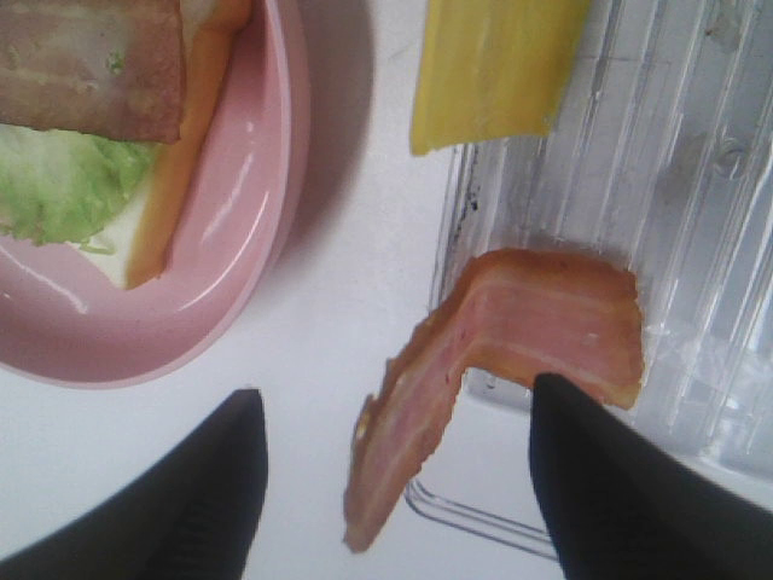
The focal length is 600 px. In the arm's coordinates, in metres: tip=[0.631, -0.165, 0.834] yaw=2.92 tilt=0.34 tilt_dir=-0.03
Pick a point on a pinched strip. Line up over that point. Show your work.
Pinched strip: pixel (527, 313)
Where the gripper would land: (387, 424)
Error right in the picture ≈ 0.021 m
Error up in the picture ≈ -0.010 m (measured parallel to the ground, though from here the point appears above the landing spot)
Picture right, in the arm's axes = (cos(yaw), sin(yaw)) = (cos(2.92), sin(2.92)) = (-0.976, 0.220)
Picture up, in the arm's axes = (-sin(yaw), cos(yaw)) = (-0.220, -0.976)
Move = error right × picture right + error up × picture up = 0.021 × (-0.976, 0.220) + (-0.010) × (-0.220, -0.976) = (-0.018, 0.014) m
New position = tip + move = (0.631, -0.165) + (-0.018, 0.014) = (0.613, -0.151) m
Distance to move = √((-0.018)² + 0.014²) = 0.023 m
Lined up to begin with (within 0.02 m)? 0.023 ≥ 0.02, so no
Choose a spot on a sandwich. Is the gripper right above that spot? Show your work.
Sandwich: pixel (111, 83)
Where the gripper would land: (387, 424)
Error right in the picture ≈ -0.101 m
Error up in the picture ≈ 0.052 m
Picture right, in the arm's axes = (cos(yaw), sin(yaw)) = (cos(2.92), sin(2.92)) = (-0.976, 0.220)
Picture up, in the arm's axes = (-sin(yaw), cos(yaw)) = (-0.220, -0.976)
Move = error right × picture right + error up × picture up = -0.101 × (-0.976, 0.220) + 0.052 × (-0.220, -0.976) = (0.087, -0.073) m
New position = tip + move = (0.631, -0.165) + (0.087, -0.073) = (0.718, -0.238) m
Distance to move = √(0.087² + (-0.073)²) = 0.114 m
Lined up (within 0.02 m)? 0.114 ≥ 0.02, so no
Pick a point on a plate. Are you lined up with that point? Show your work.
Plate: pixel (74, 331)
Where the gripper would land: (387, 424)
Error right in the picture ≈ -0.149 m
Error up in the picture ≈ -0.045 m (measured parallel to the ground, though from here the point appears above the landing spot)
Picture right, in the arm's axes = (cos(yaw), sin(yaw)) = (cos(2.92), sin(2.92)) = (-0.976, 0.220)
Picture up, in the arm's axes = (-sin(yaw), cos(yaw)) = (-0.220, -0.976)
Move = error right × picture right + error up × picture up = -0.149 × (-0.976, 0.220) + (-0.045) × (-0.220, -0.976) = (0.155, 0.011) m
New position = tip + move = (0.631, -0.165) + (0.155, 0.011) = (0.786, -0.154) m
Distance to move = √(0.155² + 0.011²) = 0.155 m
Lined up (within 0.02 m)? 0.155 ≥ 0.02, so no
